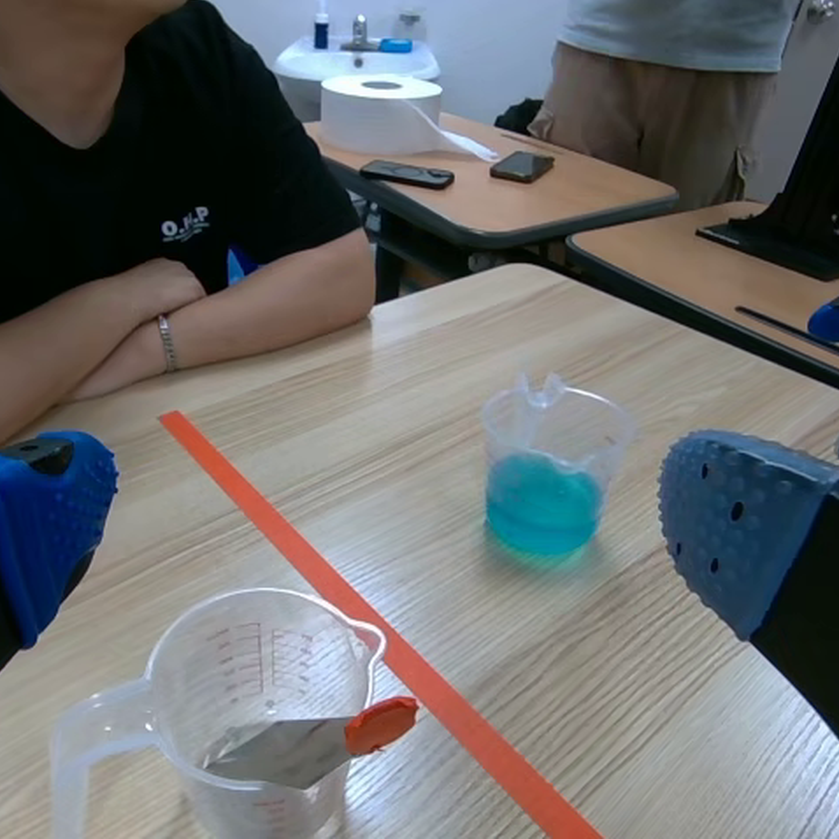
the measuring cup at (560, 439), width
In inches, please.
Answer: Something like 3.1 in.
